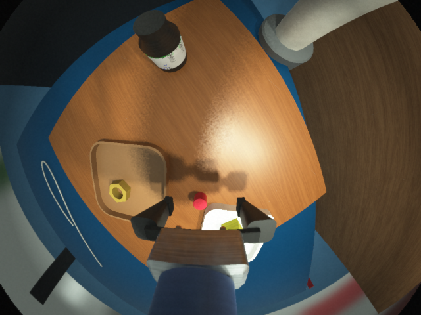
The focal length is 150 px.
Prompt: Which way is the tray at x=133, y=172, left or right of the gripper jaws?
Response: Confirmed: left.

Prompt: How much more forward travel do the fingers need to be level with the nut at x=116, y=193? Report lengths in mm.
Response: About 46 millimeters.

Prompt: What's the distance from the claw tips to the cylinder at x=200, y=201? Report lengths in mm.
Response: 47 millimeters, roughly.

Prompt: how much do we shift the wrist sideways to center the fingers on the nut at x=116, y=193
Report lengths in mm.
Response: It's 151 millimeters to the left.

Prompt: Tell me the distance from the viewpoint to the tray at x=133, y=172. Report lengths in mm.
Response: I'd say 215 millimeters.

